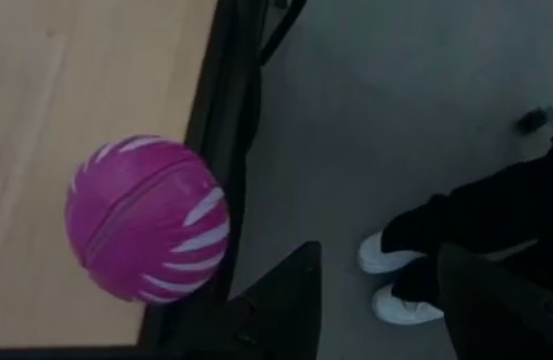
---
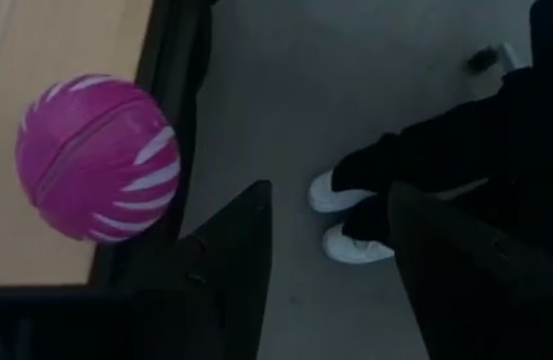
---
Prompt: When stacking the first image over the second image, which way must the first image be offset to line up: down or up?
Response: up

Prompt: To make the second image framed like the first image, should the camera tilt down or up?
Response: up

